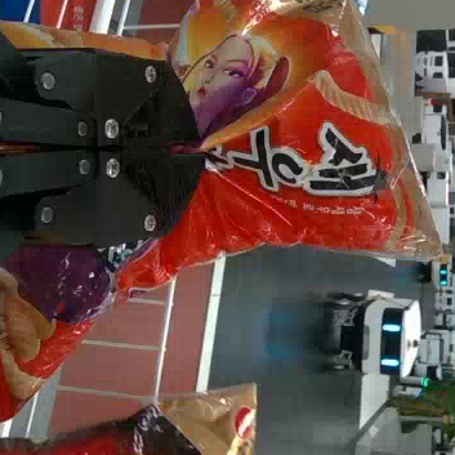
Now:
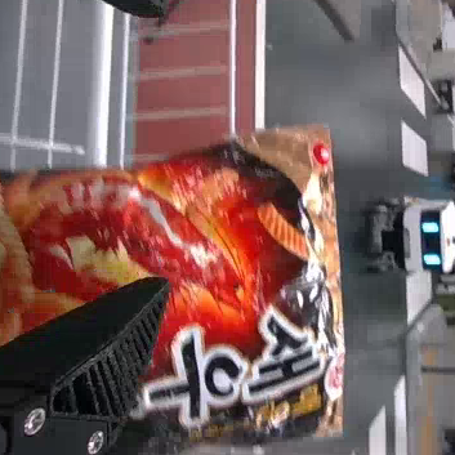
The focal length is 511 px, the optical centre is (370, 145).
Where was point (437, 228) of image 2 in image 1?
[399, 329]
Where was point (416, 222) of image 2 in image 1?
[378, 320]
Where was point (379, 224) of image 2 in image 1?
[339, 319]
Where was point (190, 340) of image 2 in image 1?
out of view
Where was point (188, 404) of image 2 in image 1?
out of view
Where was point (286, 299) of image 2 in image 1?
out of view
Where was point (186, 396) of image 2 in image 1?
out of view
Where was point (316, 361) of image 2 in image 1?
out of view
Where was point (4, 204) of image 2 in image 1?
out of view
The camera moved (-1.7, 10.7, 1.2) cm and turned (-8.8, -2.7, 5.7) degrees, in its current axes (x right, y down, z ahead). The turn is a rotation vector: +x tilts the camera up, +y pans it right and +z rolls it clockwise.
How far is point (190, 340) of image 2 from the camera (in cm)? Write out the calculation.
Match in image 1: out of view, so can't triangulate
Depth by eye ~ 21.9 cm
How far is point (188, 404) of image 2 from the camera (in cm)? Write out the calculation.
Match in image 1: out of view, so can't triangulate
Depth by eye ~ 22.3 cm
